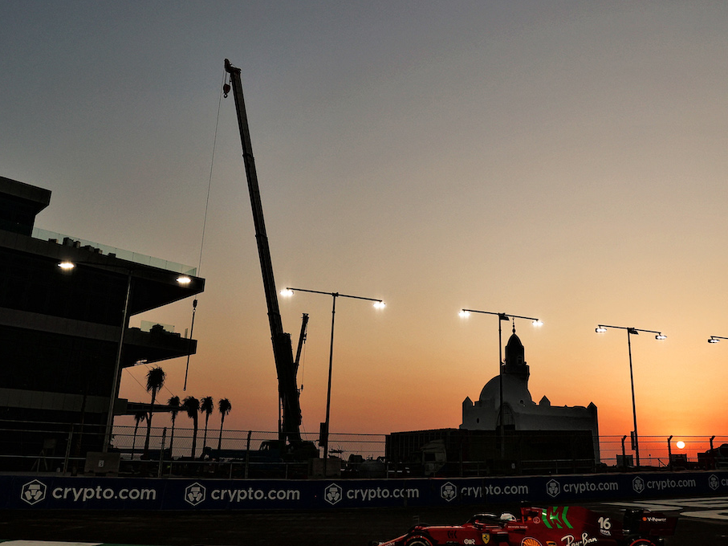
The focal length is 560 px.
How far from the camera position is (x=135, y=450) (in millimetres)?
23816

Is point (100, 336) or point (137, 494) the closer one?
point (137, 494)

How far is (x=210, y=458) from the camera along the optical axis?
2794 cm

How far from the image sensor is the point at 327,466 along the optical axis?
24.5 m

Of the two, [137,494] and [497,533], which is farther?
[137,494]

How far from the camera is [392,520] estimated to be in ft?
57.0

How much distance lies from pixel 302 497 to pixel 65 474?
8294 millimetres

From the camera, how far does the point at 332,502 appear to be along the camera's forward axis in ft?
68.5

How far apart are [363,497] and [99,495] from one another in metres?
9.01

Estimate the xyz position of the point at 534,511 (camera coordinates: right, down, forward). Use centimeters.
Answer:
(301, 421, 963)

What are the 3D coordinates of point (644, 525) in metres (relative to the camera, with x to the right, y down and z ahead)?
(4.84, 4.36, 9.26)

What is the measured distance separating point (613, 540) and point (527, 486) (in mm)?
14643

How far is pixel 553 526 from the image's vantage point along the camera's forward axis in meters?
9.37

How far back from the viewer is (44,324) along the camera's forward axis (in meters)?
46.9

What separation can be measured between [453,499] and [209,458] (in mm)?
13253

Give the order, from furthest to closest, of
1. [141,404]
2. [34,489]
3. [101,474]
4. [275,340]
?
[141,404], [275,340], [101,474], [34,489]

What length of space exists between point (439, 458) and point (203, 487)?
1137 inches

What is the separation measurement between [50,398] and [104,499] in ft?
103

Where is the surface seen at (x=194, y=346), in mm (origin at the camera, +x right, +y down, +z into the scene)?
(-16353, 7207, 56261)

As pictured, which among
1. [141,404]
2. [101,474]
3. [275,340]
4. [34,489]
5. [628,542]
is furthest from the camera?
[141,404]

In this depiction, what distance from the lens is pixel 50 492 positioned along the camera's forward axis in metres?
18.7

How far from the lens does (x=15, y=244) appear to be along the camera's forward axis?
47.0 metres

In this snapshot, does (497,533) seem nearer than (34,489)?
Yes
